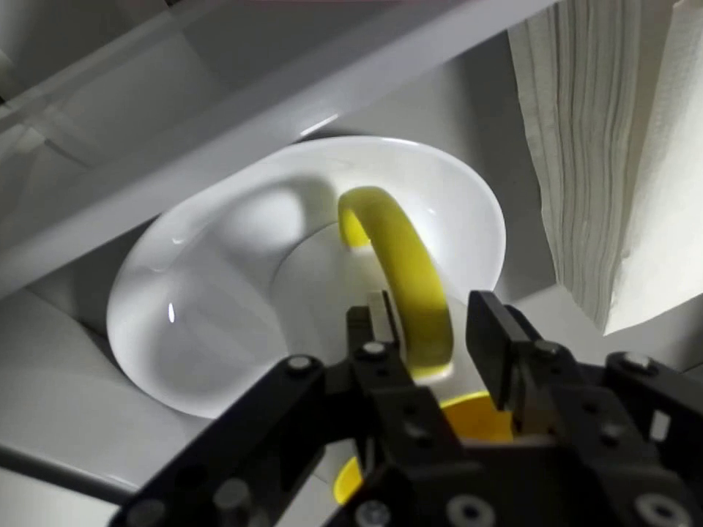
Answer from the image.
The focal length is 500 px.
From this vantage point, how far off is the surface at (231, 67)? approximately 12.1 cm
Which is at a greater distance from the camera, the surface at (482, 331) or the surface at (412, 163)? the surface at (412, 163)
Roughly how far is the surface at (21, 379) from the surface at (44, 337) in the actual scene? approximately 2.8 cm
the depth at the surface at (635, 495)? approximately 7.3 cm
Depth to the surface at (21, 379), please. approximately 17.0 cm
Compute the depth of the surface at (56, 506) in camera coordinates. approximately 13.9 cm
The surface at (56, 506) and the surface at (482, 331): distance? approximately 13.3 cm
